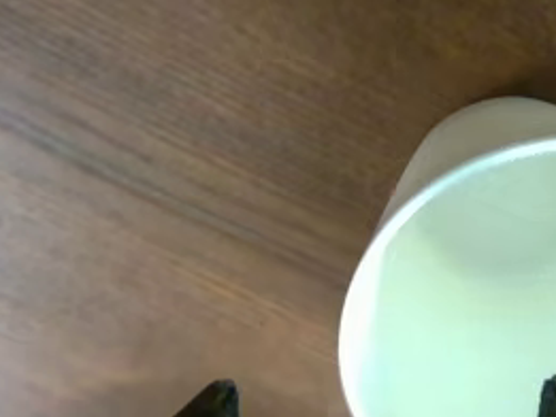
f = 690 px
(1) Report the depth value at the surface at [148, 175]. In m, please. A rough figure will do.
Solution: about 0.21 m
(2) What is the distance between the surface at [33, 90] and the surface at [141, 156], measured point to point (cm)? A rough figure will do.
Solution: about 4 cm
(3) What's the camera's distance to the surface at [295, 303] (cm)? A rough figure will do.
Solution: about 22 cm
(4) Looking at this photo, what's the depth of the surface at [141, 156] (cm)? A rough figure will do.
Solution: about 21 cm
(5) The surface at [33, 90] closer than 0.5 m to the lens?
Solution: yes
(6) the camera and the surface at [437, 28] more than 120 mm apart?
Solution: yes
